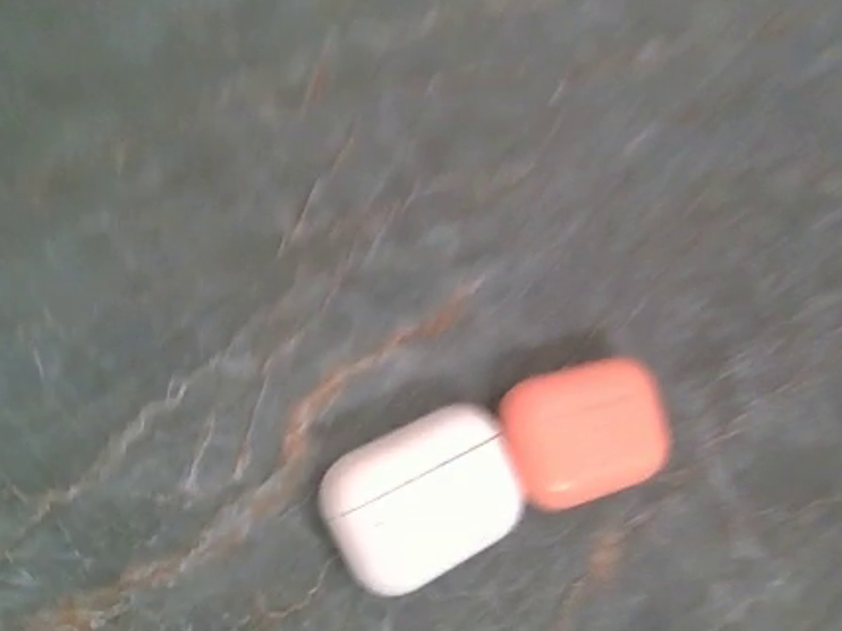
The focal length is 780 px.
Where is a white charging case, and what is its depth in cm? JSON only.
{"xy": [422, 497], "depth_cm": 22.6}
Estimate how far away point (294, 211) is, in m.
0.25
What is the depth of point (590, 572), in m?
0.27
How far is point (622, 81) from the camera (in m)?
0.32
